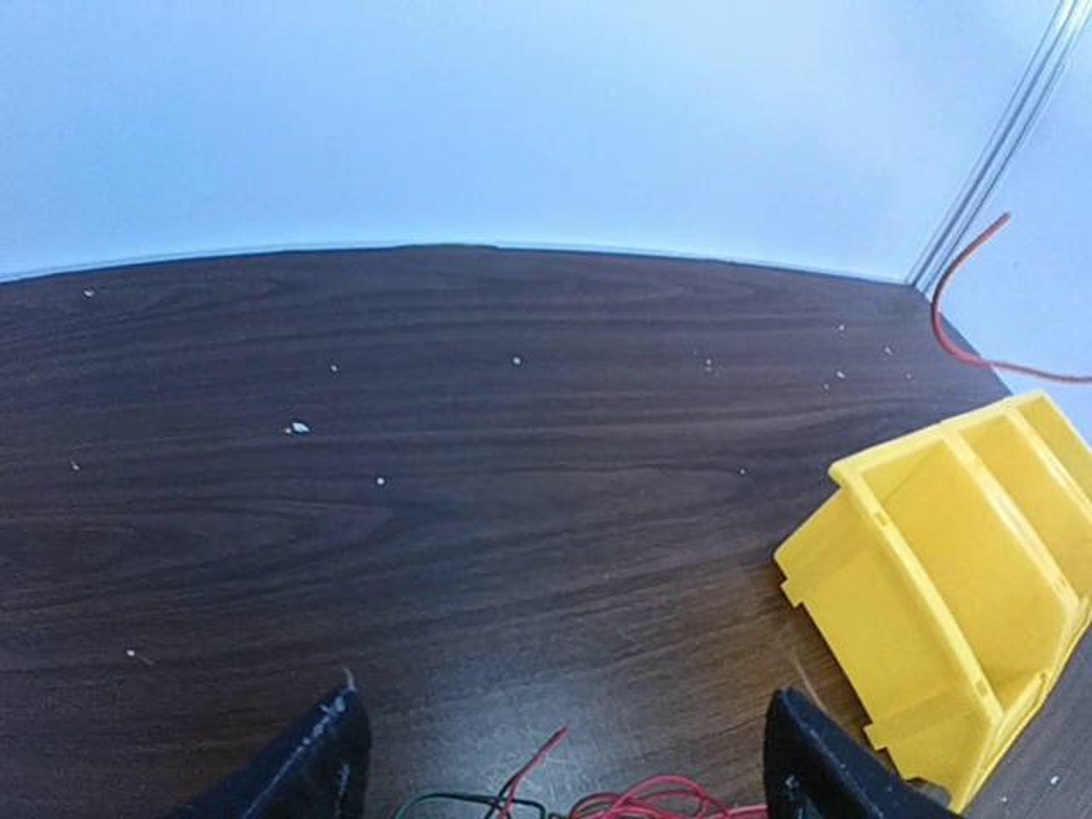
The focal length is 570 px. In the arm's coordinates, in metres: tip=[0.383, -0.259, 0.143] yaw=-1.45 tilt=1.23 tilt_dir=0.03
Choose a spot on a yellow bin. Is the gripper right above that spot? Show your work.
Yellow bin: pixel (942, 570)
Going straight down, the gripper lands at: (479, 806)
Gap right in the image ≈ 0.264 m
Gap up in the image ≈ 0.116 m
Image right, in the arm's axes = (cos(yaw), sin(yaw)) = (cos(-1.45), sin(-1.45)) = (0.121, -0.993)
Image up, in the arm's axes = (-sin(yaw), cos(yaw)) = (0.993, 0.121)
Move = gap right * image right + gap up * image up = 0.264 * (0.121, -0.993) + 0.116 * (0.993, 0.121) = (0.147, -0.248) m
Target = tip + move = (0.383, -0.259) + (0.147, -0.248) = (0.530, -0.507) m
Length of the move = sqrt(0.147^2 + (-0.248)^2) = 0.288 m
Lined up (within 0.02 m)? 0.288 >= 0.02, so no
